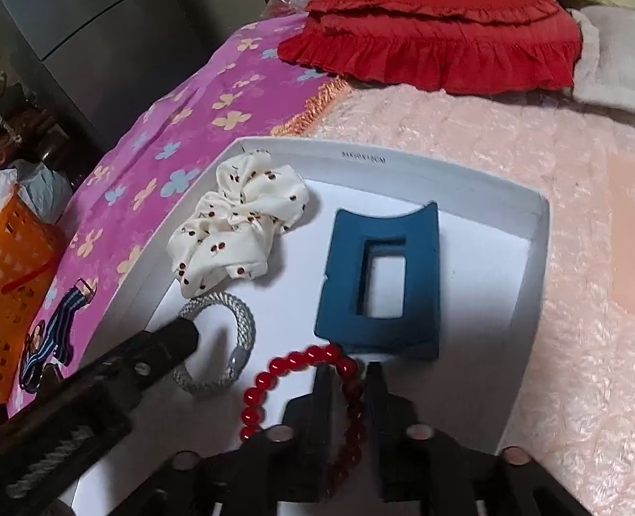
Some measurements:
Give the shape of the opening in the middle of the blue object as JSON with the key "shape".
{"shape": "rectangular"}
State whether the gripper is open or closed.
The gripper is open, with a gap between its two black fingers.
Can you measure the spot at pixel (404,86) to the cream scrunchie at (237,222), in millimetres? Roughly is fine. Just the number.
199
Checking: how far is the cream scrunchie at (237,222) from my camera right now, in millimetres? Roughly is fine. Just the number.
165
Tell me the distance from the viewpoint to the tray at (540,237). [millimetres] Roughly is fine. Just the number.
116
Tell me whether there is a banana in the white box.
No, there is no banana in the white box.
